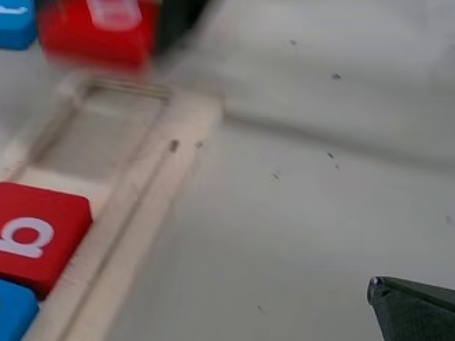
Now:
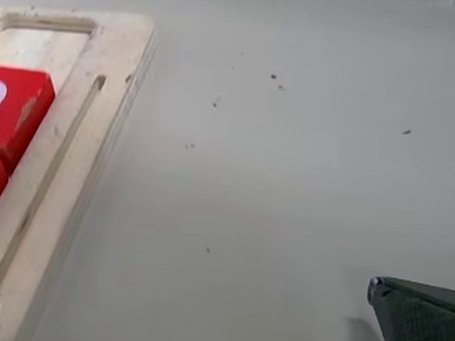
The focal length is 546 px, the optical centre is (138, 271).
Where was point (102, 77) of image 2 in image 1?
[175, 141]
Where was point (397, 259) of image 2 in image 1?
hidden
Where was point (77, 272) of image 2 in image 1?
[143, 312]
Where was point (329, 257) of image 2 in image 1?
[367, 320]
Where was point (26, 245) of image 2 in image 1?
[102, 284]
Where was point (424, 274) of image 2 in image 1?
out of view
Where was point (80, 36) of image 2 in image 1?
[157, 102]
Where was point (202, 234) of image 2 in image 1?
[255, 289]
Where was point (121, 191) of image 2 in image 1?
[186, 244]
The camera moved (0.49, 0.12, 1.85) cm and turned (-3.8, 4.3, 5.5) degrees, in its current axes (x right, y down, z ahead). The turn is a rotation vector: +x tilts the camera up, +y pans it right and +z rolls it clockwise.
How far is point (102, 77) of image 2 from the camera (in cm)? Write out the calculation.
Match in image 1: (175, 141)
Lens distortion: small
Without the rotation = (175, 141) rotated by (3.8, -4.3, -5.5) degrees = (120, 101)
Shift in y = 101 - 77 = 24 px
Pixels from centre = 101 - 271 = -170 px
Depth = (focal length * move down - pixels from centre * move ahead) / shift = (546 * 0.12 - (-170) * 1.85) / 24 = (65.52 - (-314.5)) / 24 = 380.02 / 24 = 15.8 cm
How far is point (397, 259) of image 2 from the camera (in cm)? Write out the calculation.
Match in image 1: hidden, so can't triangulate
Depth ≈ 11.4 cm
